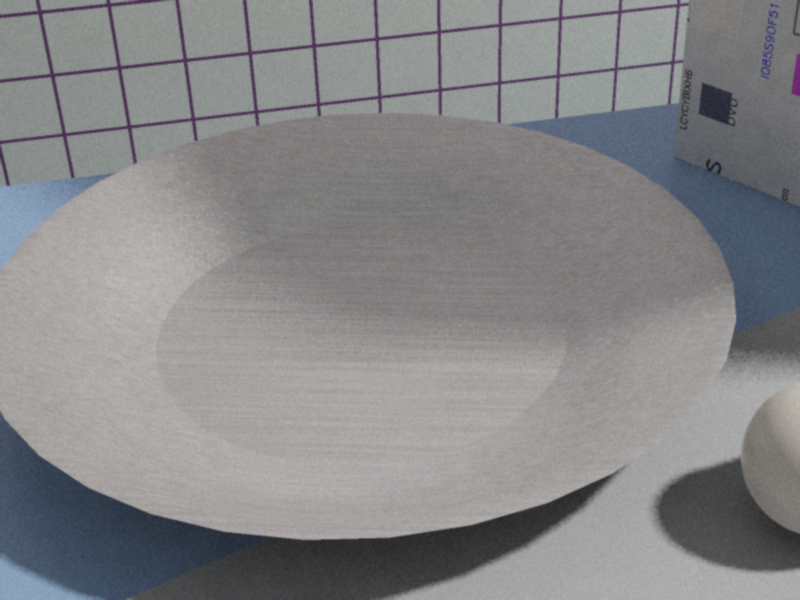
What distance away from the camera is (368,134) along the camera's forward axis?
422 millimetres

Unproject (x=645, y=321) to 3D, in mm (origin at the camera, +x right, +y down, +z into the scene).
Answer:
(65, 6, 340)

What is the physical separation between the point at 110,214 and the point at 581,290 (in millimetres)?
142

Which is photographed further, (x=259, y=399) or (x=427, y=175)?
(x=427, y=175)

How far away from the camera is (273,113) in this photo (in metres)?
0.67

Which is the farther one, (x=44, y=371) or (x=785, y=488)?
(x=44, y=371)

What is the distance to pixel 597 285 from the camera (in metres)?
0.36

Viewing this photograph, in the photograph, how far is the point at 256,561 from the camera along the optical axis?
290mm

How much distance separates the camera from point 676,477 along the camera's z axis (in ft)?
1.01

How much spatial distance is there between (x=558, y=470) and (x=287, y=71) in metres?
0.41

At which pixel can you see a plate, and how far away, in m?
(360, 326), 0.357 m

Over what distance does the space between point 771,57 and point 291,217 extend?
0.16 meters

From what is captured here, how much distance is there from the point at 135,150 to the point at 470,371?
372 millimetres

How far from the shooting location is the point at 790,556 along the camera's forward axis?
0.937 feet

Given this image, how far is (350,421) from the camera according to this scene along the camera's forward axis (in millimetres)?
323

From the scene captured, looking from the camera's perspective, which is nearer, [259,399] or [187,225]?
[259,399]

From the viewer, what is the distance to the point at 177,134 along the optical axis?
66.3 centimetres

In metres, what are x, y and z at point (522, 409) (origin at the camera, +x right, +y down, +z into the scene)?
(0.031, 0.028, 0.325)
